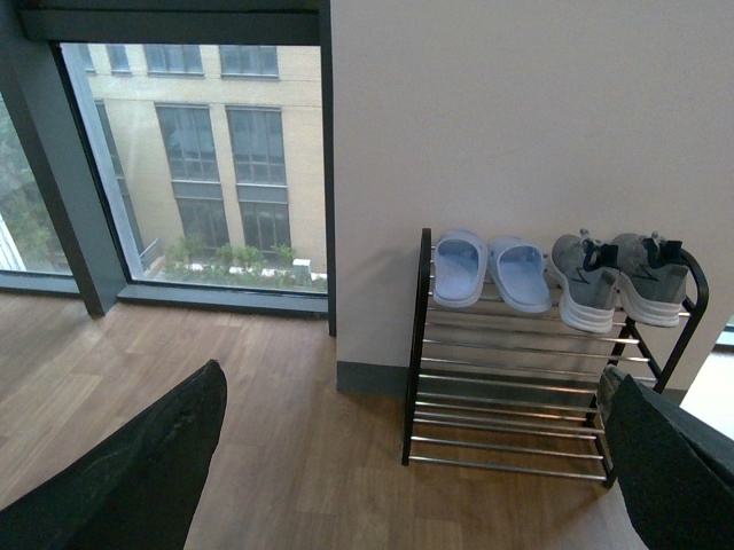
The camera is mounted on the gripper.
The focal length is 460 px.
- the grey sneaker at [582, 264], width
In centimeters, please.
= 10.8
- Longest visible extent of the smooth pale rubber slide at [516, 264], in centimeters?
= 14.3
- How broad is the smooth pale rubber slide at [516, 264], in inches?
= 3.7
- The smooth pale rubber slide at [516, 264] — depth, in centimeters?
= 85.0
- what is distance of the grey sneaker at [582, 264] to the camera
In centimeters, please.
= 77.1
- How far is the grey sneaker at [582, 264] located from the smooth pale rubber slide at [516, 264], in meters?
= 0.117
